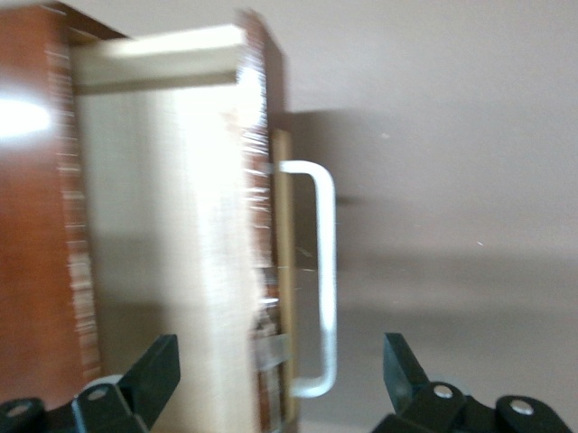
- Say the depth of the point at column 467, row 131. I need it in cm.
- ~33.1cm
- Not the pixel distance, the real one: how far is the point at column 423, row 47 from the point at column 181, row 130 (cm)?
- ~24.0cm
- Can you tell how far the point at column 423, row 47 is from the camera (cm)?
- ~33.0cm
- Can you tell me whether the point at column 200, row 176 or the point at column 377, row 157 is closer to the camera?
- The point at column 200, row 176
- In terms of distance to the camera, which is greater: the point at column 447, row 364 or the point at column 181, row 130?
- The point at column 447, row 364
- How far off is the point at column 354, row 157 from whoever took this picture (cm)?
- ~36.0cm
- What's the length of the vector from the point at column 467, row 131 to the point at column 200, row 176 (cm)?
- ~25.1cm
